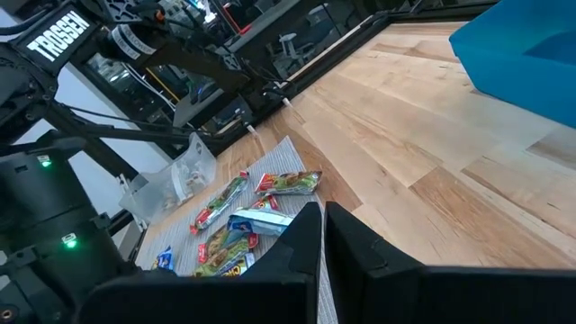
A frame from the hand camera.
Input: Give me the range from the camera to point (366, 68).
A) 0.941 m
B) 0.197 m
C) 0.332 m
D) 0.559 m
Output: D
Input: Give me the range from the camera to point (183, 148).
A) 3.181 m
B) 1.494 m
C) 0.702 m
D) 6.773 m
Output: C
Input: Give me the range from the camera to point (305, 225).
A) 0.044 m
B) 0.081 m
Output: B
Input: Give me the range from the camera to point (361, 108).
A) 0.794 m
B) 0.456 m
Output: B
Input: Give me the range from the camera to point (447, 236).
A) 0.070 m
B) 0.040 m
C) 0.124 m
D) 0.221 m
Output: D
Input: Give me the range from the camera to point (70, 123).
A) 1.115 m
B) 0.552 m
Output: B
